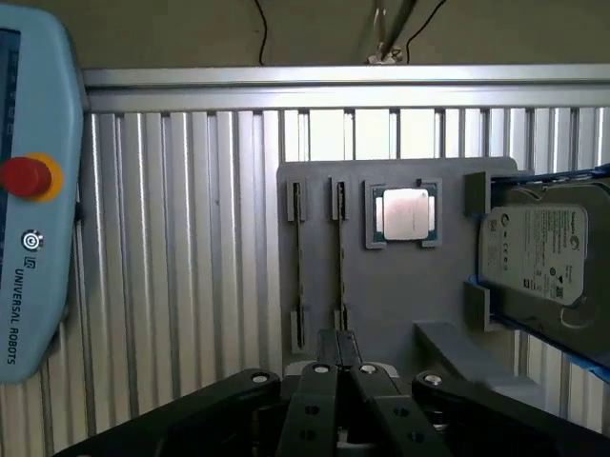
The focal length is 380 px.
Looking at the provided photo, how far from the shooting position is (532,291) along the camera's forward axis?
0.250 m

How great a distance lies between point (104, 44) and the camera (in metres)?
1.160

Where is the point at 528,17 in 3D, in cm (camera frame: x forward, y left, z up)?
(115.1, -69.7, 66.9)

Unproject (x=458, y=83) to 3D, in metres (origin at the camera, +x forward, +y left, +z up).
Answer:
(0.330, -0.137, 0.133)

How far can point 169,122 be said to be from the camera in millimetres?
334

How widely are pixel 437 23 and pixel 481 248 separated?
43.17 inches

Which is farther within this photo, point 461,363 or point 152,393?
point 152,393

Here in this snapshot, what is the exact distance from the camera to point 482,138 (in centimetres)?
33.1

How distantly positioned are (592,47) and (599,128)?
1.150 m

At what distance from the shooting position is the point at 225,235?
0.335 metres

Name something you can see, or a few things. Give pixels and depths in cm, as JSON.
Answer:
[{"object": "teach pendant", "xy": [34, 189], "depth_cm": 27.1}, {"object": "CPU", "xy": [405, 213], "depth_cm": 31.1}, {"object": "grey parts holder", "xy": [401, 296], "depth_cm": 32.9}, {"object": "hard drive", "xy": [539, 257], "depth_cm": 24.2}]

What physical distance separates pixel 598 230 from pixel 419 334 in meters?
0.163

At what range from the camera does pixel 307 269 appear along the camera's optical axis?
0.328 metres

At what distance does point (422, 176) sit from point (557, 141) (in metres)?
0.128

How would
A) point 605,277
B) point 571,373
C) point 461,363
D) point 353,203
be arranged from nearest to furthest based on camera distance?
point 605,277 < point 461,363 < point 353,203 < point 571,373

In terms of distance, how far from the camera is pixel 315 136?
329 mm

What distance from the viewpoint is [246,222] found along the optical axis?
33.4 cm

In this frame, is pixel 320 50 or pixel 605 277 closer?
pixel 605 277
